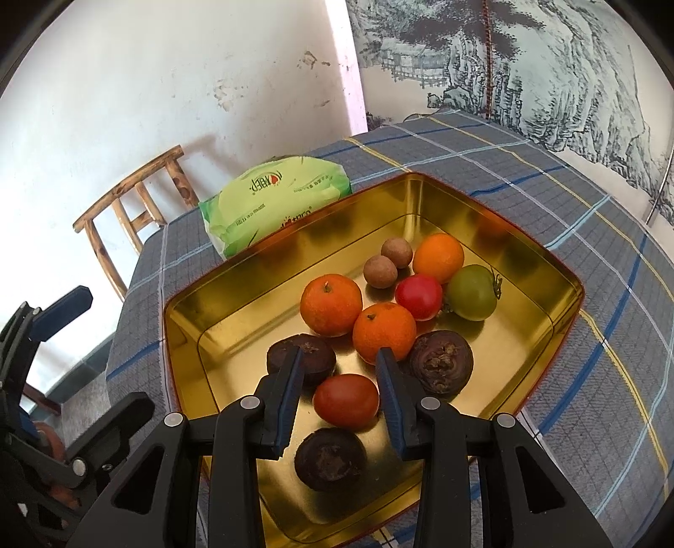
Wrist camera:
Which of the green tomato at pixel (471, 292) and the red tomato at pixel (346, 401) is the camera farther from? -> green tomato
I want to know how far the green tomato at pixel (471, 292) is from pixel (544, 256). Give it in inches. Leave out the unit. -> 2.5
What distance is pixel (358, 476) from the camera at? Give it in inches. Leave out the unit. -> 4.1
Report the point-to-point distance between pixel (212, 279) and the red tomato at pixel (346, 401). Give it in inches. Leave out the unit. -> 4.7
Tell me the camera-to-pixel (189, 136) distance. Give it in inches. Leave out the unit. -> 25.0
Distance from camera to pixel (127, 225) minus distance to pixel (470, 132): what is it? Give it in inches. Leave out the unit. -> 5.7
